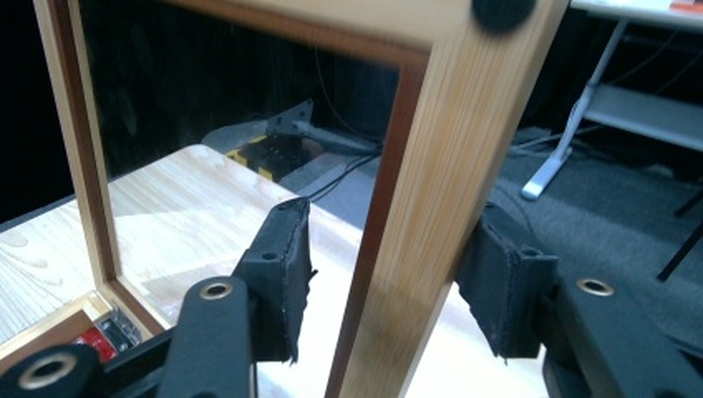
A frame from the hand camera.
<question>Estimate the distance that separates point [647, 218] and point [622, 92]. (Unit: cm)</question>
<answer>53</answer>
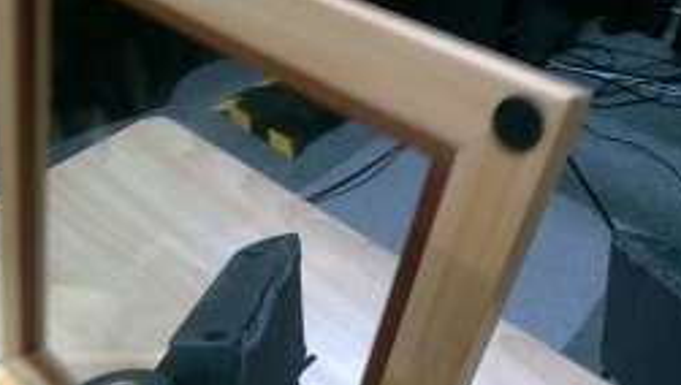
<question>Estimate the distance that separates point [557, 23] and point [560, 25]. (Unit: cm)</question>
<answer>3</answer>
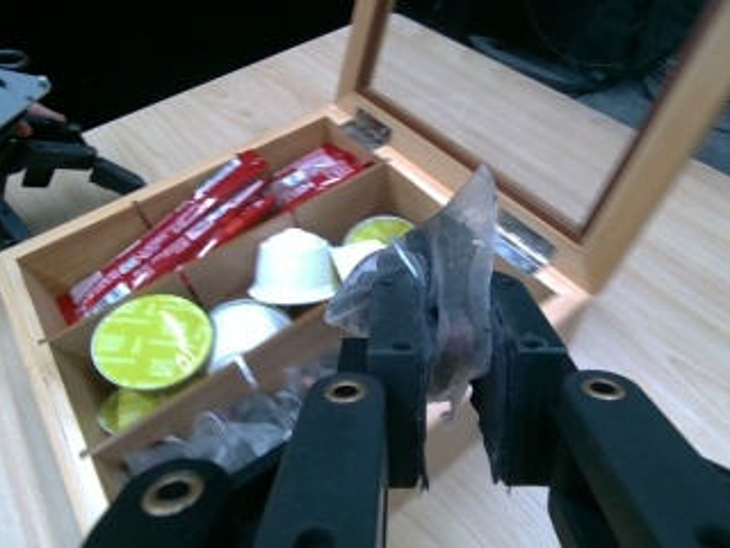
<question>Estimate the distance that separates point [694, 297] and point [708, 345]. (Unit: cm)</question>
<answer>4</answer>
